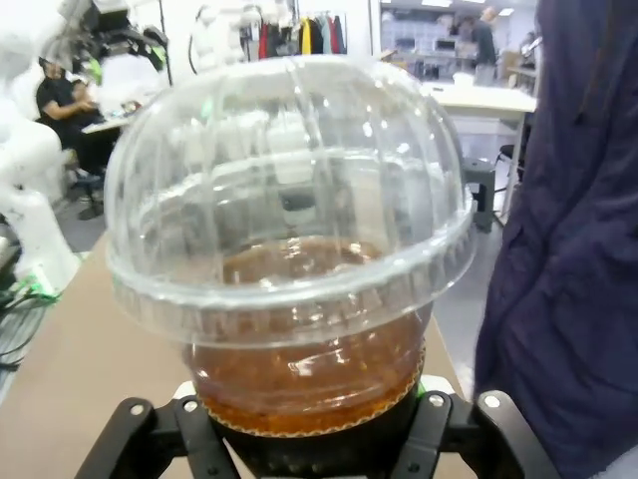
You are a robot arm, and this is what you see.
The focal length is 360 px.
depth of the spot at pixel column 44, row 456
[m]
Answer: around 0.270 metres
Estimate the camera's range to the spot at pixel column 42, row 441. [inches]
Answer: around 11.3 inches
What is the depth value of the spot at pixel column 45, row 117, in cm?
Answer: around 218.9 centimetres
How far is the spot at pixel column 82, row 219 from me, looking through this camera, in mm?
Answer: around 2682 millimetres
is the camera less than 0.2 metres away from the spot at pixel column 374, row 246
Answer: yes
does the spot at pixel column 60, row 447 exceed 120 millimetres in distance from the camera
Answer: yes
